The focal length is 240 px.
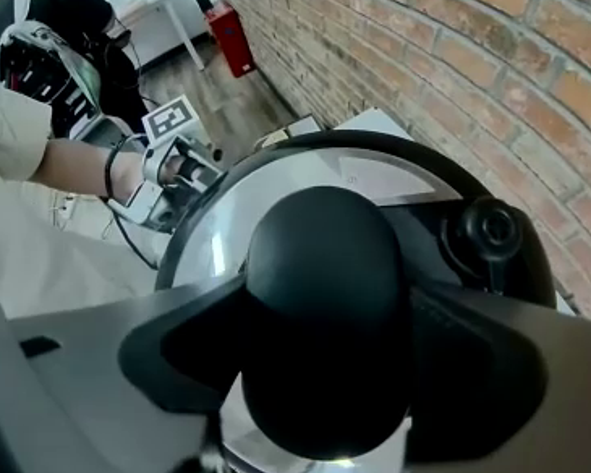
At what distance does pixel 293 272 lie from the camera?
0.101 metres

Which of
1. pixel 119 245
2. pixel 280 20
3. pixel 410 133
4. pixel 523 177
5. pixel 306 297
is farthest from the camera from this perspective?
pixel 280 20

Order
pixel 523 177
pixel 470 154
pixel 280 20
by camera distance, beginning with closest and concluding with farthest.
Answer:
pixel 523 177, pixel 470 154, pixel 280 20

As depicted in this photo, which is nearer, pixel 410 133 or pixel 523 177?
pixel 523 177

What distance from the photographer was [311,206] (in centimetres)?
10.4

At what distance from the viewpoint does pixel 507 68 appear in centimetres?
18.9

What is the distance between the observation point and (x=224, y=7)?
125.1cm

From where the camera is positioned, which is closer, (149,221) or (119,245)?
(149,221)

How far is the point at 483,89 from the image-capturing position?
0.244m

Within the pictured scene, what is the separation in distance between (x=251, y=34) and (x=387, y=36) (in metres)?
1.313

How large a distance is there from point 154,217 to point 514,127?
478 millimetres

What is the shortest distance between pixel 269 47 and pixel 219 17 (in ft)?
2.122

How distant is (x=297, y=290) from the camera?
0.100m

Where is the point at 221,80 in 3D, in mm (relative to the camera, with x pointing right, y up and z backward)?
(-666, 1250, -1743)

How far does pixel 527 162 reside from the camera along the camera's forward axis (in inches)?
9.99

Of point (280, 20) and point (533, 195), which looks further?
point (280, 20)

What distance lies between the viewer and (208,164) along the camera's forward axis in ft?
0.829

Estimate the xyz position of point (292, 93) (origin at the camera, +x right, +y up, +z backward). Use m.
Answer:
(-0.033, 0.746, -1.148)

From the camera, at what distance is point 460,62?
0.244 meters

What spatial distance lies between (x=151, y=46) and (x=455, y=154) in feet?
9.273

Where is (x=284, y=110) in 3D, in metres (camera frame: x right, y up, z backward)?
(-0.093, 0.820, -1.486)

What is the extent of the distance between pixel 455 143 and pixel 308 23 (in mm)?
566

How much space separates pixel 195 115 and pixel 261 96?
1.580 metres
